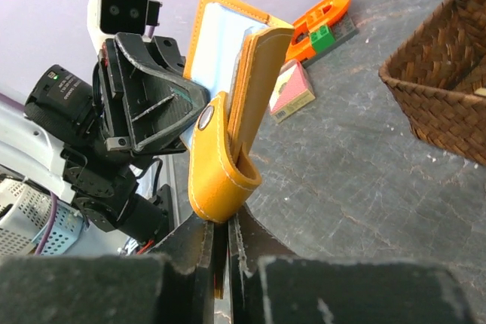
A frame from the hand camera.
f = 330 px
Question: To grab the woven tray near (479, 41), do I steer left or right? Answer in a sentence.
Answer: To bring the tool in line with the woven tray near (479, 41), nudge it right.

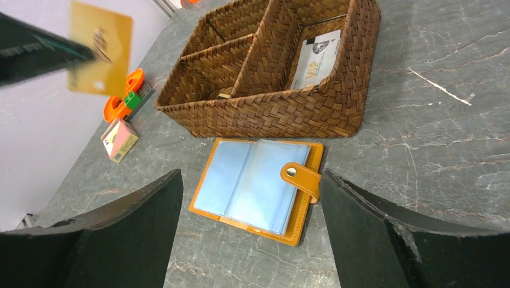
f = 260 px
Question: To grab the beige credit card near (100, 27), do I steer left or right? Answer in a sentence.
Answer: To bring the tool in line with the beige credit card near (100, 27), nudge it left.

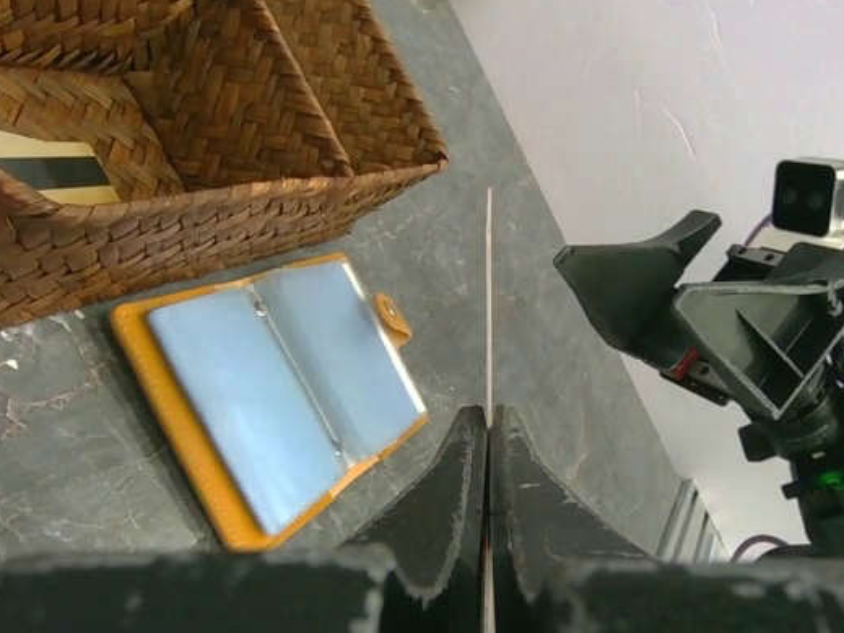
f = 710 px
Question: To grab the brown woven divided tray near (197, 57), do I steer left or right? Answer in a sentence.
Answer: To bring the tool in line with the brown woven divided tray near (197, 57), nudge it left.

